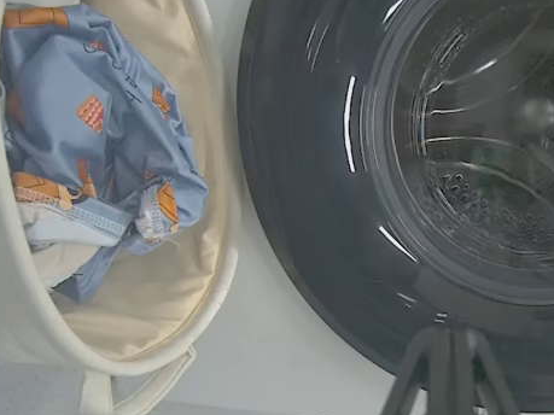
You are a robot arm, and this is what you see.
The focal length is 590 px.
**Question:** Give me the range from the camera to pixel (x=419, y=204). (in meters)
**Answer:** roughly 0.535 meters

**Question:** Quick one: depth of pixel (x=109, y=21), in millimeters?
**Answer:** roughly 475 millimeters

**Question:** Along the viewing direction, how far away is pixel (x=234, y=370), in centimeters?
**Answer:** roughly 65.8 centimeters

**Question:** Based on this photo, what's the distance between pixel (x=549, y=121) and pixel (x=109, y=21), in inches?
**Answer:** roughly 13.3 inches

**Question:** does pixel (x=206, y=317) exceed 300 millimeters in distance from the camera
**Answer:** yep

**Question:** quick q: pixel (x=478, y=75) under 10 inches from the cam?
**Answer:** nope

